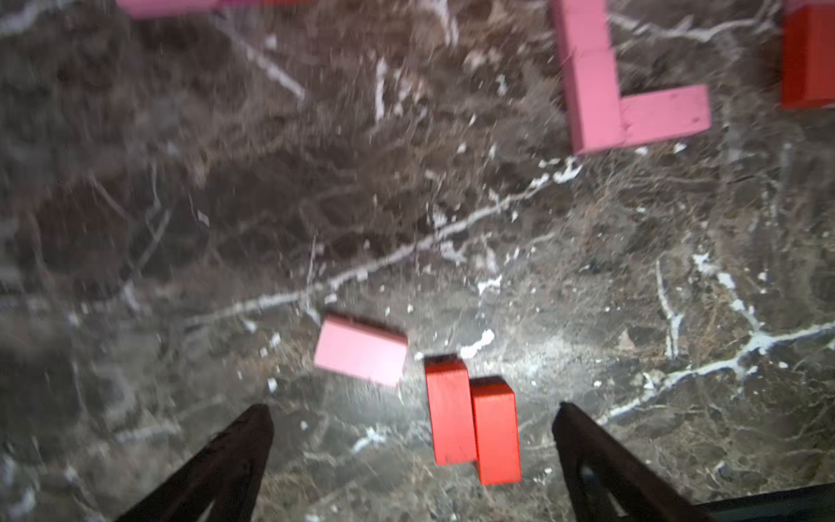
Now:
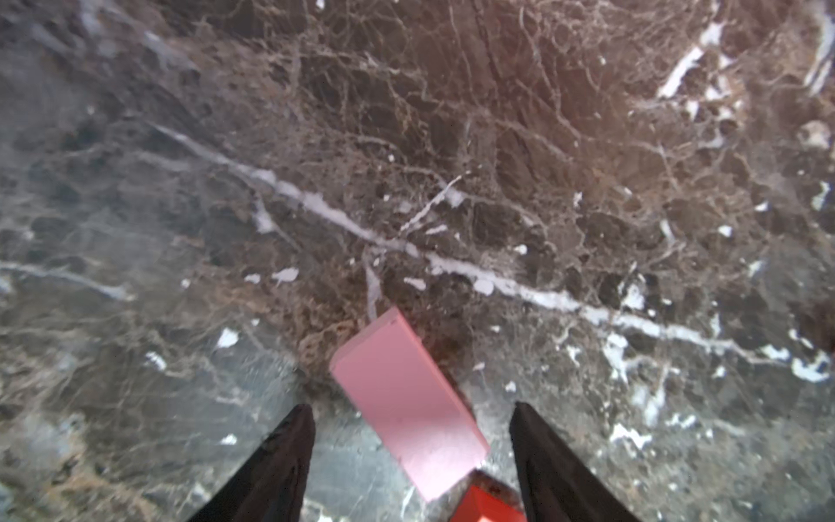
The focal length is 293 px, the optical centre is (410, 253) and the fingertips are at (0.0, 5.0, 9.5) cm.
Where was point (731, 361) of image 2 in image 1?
[516, 206]
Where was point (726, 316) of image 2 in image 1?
[496, 186]
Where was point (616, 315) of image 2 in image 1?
[436, 234]
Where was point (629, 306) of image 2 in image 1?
[440, 225]
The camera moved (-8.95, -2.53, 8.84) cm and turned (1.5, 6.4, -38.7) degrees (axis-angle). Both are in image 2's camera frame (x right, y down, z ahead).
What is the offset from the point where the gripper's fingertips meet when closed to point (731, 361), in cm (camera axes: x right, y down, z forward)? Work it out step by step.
In image 1: (516, 206)
Lens distortion: small
With the camera's turn undone = (516, 206) rotated by (-1.5, -6.4, 38.7) degrees = (486, 278)
Disparity in x = 486 − 731 = -245 px
Pixels from centre = 486 − 410 = 76 px
Depth = (focal length × move right − pixels from centre × move ahead) ÷ disparity = (293 × (-8.95) − 76 × 8.84) ÷ (-245) = (-2622.35 − 671.84) ÷ (-245) = -3294.19 ÷ (-245) = 13.4 cm
Right of the camera ≈ 14.8 cm
Down from the camera ≈ 4.7 cm
From the fingertips = (right, down, depth) − fingertips = (14.8, 4.7, 13.4) − (0.0, 5.0, 9.5) = (14.8, -0.3, 3.9) cm
Between the fingers? no
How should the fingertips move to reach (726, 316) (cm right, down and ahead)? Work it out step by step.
In image 1: (496, 186)
Lens distortion: small
With the camera's turn undone = (496, 186) rotated by (-1.5, -6.4, 38.7) degrees = (483, 251)
Disparity in x = 483 − 726 = -243 px
Pixels from centre = 483 − 410 = 73 px
Depth = (focal length × move right − pixels from centre × move ahead) ÷ disparity = (293 × (-8.95) − 73 × 8.84) ÷ (-243) = (-2622.35 − 645.32) ÷ (-243) = -3267.67 ÷ (-243) = 13.4 cm
Right of the camera ≈ 14.6 cm
Down from the camera ≈ 2.7 cm
From the fingertips = (right, down, depth) − fingertips = (14.6, 2.7, 13.4) − (0.0, 5.0, 9.5) = (14.6, -2.3, 3.9) cm
Between the fingers? no
